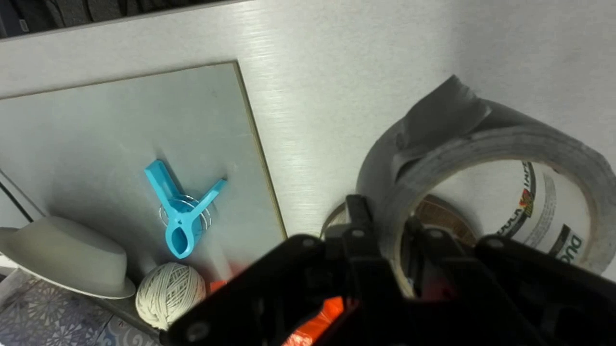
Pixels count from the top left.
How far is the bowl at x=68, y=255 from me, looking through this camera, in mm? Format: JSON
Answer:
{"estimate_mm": 362}
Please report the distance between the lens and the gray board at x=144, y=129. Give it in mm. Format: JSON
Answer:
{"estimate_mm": 364}
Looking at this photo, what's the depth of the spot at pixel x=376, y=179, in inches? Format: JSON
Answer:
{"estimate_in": 5.9}
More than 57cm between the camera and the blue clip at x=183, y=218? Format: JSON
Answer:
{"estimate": false}
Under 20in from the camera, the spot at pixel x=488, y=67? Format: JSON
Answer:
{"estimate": true}
